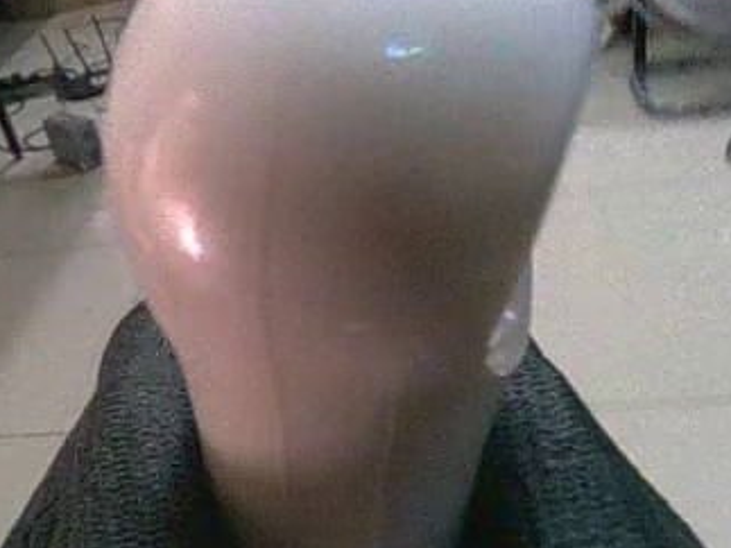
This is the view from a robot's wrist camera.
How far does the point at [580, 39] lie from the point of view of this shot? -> around 7.1 centimetres
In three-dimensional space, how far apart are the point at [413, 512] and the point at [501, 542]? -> around 0.8 centimetres
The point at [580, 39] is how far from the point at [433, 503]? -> around 3.6 centimetres
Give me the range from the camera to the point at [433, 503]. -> around 6.3 centimetres
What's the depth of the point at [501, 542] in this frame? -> around 6.7 centimetres
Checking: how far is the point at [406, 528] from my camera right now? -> around 6.3 centimetres
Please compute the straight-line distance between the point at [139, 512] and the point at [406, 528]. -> around 1.8 centimetres
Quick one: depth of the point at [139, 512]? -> around 6.2 centimetres
